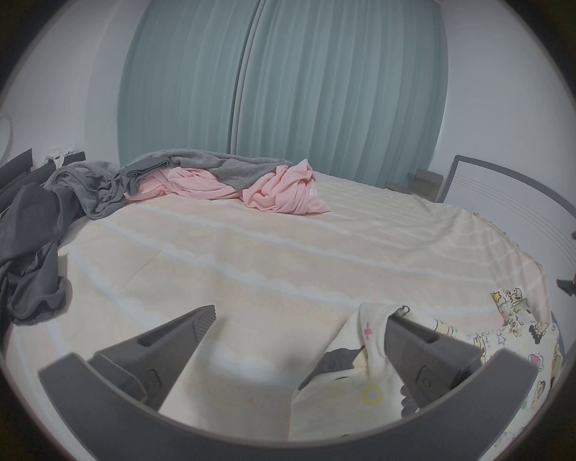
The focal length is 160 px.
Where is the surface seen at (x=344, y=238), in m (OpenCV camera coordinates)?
(0.094, 0.014, 0.248)

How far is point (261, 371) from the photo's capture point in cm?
7.7

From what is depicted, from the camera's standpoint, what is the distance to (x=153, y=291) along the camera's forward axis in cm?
10.5

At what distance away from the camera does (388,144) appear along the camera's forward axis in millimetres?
1031

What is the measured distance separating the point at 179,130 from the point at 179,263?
1568mm

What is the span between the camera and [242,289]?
13.2 cm

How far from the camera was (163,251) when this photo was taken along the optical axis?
0.149 meters

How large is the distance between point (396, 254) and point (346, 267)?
0.118m

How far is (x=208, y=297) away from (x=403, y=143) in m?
1.657

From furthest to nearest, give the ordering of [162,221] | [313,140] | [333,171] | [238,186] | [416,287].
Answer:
[333,171]
[313,140]
[238,186]
[162,221]
[416,287]

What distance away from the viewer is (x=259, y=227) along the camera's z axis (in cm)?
23.2

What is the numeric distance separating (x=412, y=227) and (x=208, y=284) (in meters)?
0.490

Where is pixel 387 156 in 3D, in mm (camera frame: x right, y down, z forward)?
(865, -634, 1121)

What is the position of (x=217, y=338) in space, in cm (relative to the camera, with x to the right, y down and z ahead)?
(-4.9, 7.6, 8.9)

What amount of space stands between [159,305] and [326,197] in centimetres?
45.5

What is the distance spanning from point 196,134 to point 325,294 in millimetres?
1534

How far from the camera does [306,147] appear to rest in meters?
1.111

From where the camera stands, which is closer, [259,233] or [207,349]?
[207,349]

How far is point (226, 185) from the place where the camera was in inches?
11.92

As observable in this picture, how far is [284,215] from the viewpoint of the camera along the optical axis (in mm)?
282

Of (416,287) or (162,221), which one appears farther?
(162,221)

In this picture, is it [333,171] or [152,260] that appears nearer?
[152,260]

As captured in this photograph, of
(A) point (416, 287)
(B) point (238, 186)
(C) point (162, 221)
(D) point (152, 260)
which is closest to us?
(D) point (152, 260)
